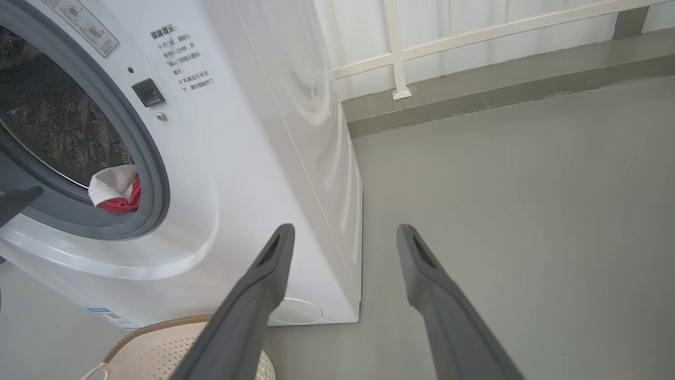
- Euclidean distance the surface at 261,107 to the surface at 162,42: 3.3in
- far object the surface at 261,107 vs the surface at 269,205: The surface at 269,205
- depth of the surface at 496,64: 38.5in
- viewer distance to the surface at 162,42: 7.3in
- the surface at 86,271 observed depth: 16.4in
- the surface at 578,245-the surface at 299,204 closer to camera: The surface at 299,204
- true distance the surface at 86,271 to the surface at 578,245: 33.6in
